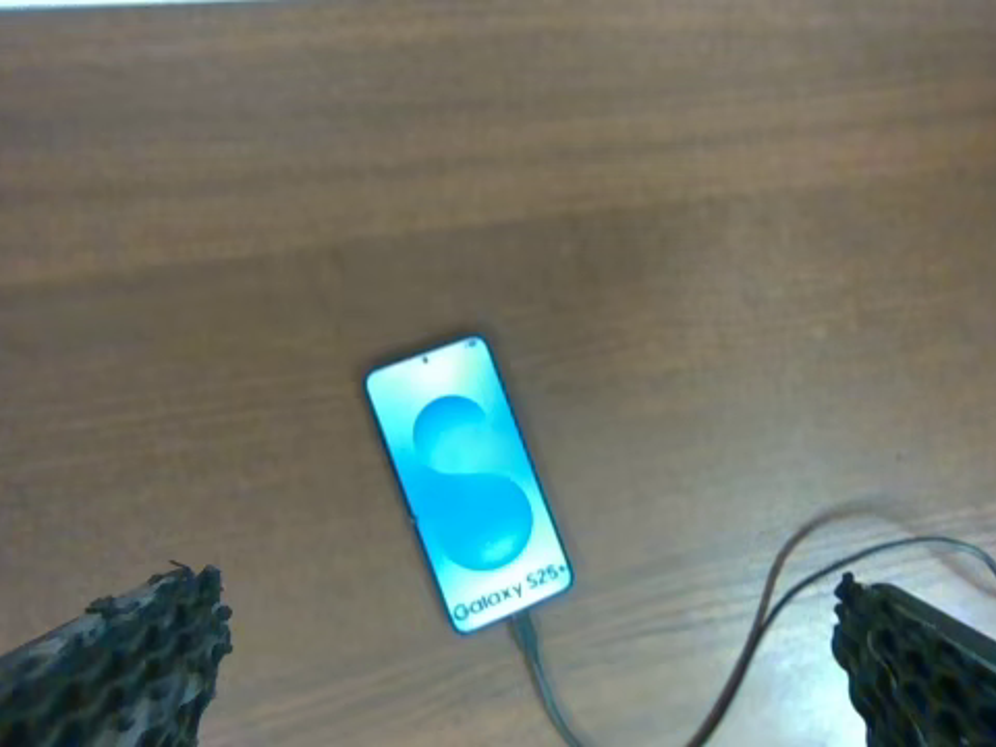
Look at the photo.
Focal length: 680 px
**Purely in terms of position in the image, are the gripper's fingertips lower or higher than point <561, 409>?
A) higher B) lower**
B

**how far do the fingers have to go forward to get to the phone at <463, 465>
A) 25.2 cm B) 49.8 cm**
A

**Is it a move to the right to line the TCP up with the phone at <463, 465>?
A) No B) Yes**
A

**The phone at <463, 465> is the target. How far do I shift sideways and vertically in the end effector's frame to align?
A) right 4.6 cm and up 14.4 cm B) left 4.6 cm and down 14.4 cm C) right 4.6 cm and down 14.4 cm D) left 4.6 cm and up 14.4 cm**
B

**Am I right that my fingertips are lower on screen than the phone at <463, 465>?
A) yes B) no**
A

